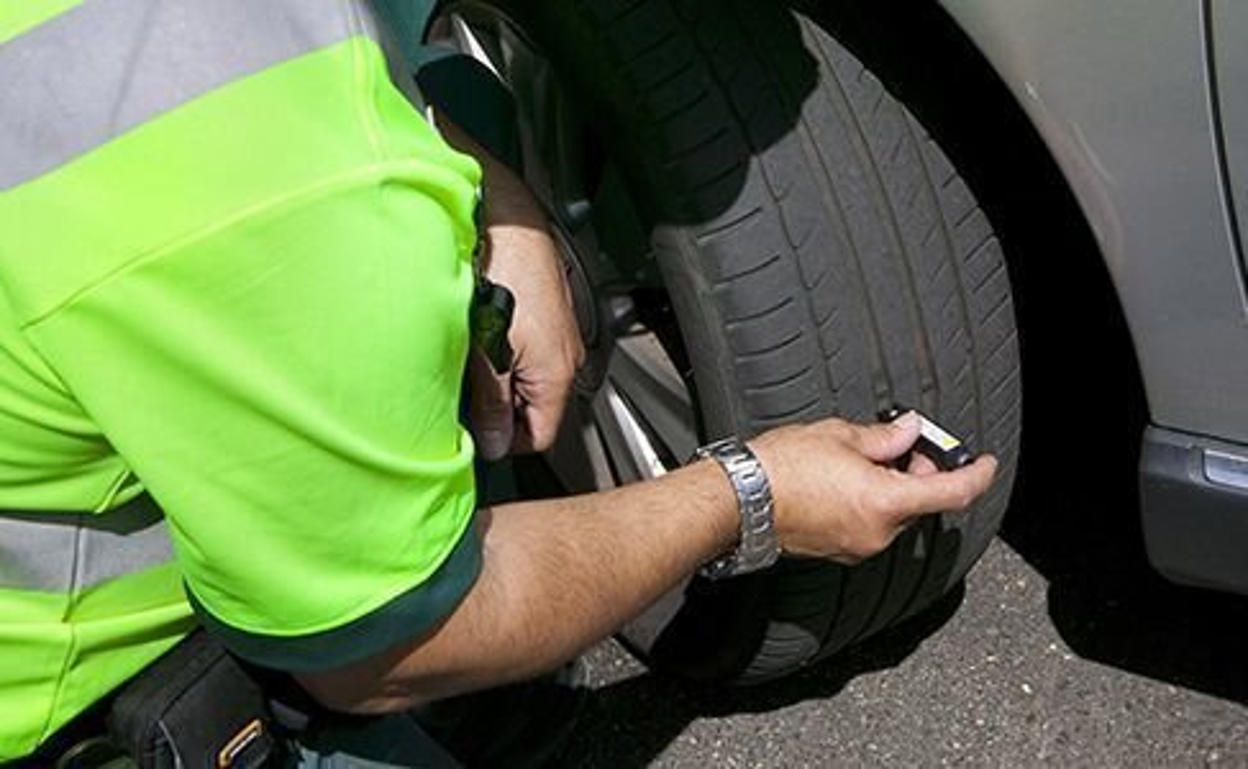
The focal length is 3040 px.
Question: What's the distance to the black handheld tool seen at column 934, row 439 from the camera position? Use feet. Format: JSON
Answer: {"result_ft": 5.4}

